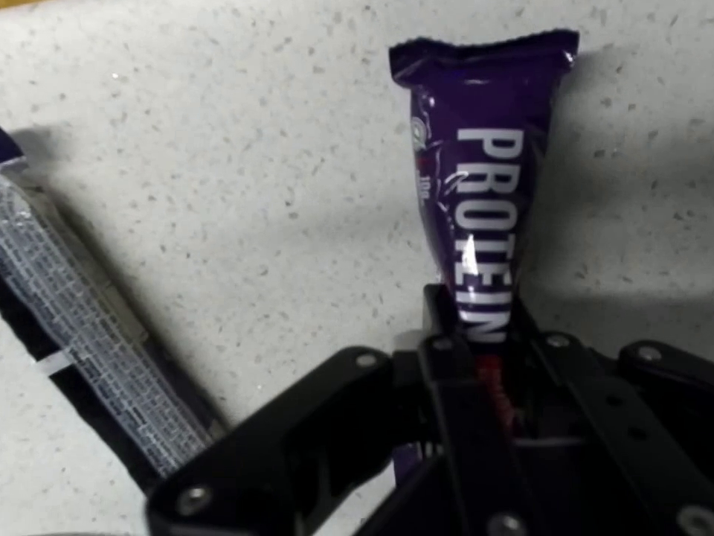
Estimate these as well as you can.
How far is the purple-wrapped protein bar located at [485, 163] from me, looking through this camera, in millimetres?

~131 mm

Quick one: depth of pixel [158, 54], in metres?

~0.174 m

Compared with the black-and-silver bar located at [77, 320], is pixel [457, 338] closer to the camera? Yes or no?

yes

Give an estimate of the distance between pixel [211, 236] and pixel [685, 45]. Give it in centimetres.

~16.1 cm

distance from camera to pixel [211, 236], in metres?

~0.191 m

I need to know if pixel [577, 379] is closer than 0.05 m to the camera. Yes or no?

no

